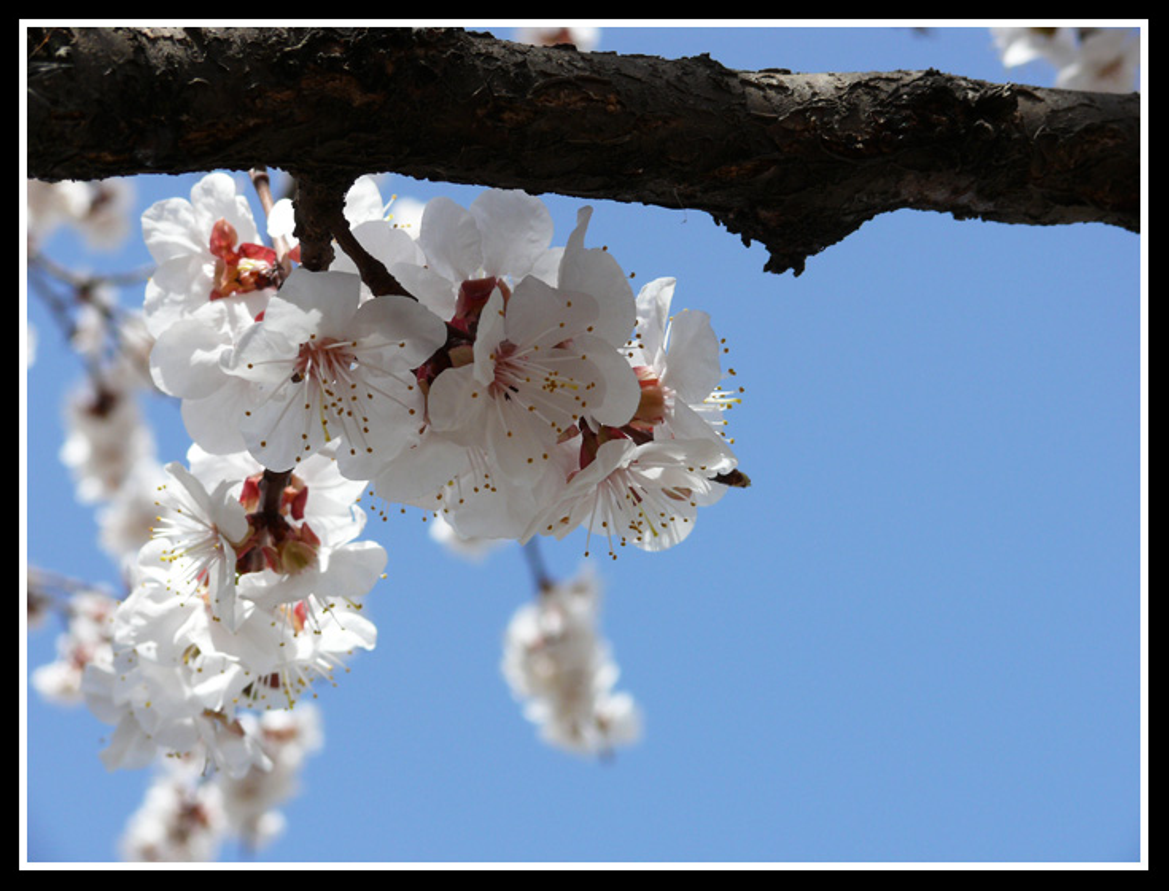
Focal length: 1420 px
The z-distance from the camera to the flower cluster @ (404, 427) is 16 cm.
